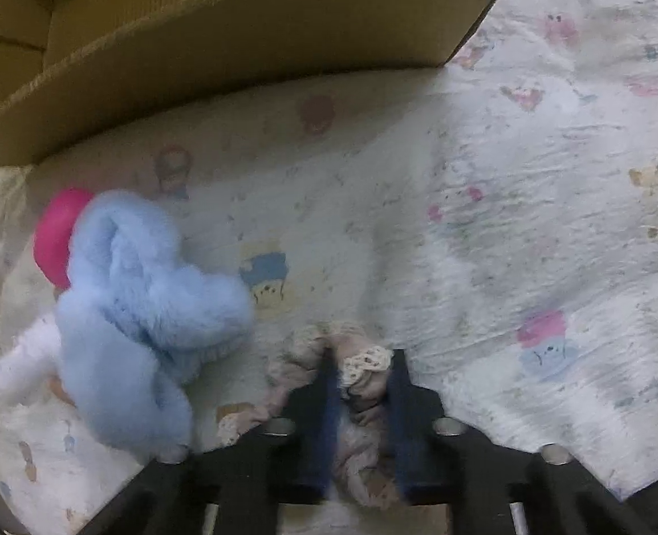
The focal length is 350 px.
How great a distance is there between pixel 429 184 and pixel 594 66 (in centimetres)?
13.7

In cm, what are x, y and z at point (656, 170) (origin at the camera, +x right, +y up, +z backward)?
(13.7, 4.3, -9.6)

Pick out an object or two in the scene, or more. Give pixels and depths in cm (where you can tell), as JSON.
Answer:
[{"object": "blue cloth", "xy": [139, 310], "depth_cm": 9.6}, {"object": "beige lace scrunchie", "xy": [362, 361]}]

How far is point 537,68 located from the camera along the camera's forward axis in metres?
0.133

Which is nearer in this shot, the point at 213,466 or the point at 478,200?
the point at 213,466

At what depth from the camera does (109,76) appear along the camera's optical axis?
3.54 inches

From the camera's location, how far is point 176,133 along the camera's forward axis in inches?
5.89

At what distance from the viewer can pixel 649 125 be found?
0.101 meters

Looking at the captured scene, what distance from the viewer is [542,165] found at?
0.355 ft

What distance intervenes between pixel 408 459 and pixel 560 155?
0.386 ft

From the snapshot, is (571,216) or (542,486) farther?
(571,216)

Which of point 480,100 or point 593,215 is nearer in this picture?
point 593,215

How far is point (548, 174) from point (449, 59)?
72mm

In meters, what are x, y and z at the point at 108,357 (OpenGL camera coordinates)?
(-0.062, -0.024, -0.081)

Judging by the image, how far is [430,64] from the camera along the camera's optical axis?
0.137m

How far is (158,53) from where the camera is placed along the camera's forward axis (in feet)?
0.280

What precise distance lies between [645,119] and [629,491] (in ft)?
0.548

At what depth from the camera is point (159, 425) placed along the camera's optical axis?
0.287 feet
